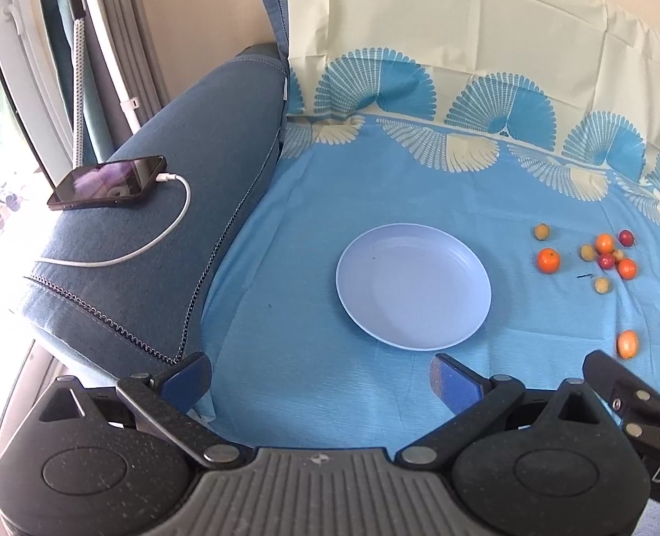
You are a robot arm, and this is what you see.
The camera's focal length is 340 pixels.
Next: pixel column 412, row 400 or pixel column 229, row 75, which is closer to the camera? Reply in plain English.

That's pixel column 412, row 400.

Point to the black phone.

column 109, row 183

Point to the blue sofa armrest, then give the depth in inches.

column 170, row 281, 13 in

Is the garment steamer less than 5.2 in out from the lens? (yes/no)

I can't answer that: there isn't a garment steamer in the photo.

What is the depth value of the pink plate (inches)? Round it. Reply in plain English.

I don't see the pink plate anywhere in the frame.

